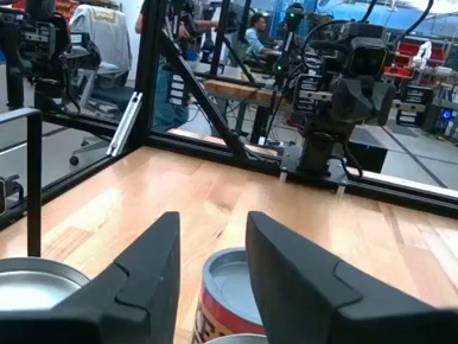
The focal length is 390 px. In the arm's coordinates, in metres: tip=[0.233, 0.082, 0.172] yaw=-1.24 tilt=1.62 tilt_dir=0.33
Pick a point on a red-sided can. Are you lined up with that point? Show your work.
Red-sided can: at (226, 311)
Spot straight below the gripper: below the picture
Error right in the picture ≈ 0.016 m
Error up in the picture ≈ 0.044 m
Picture right, in the arm's axes = (cos(yaw), sin(yaw)) = (cos(-1.24), sin(-1.24)) = (0.325, -0.946)
Picture up, in the arm's axes = (-sin(yaw), cos(yaw)) = (0.946, 0.325)
Move = error right × picture right + error up × picture up = 0.016 × (0.325, -0.946) + 0.044 × (0.946, 0.325) = (0.047, -0.001) m
Target = tip + move = (0.233, 0.082) + (0.047, -0.001) = (0.280, 0.081) m
Length of the move = √(0.047² + (-0.001)²) = 0.047 m
Lined up (within 0.02 m)? 0.047 ≥ 0.02, so no
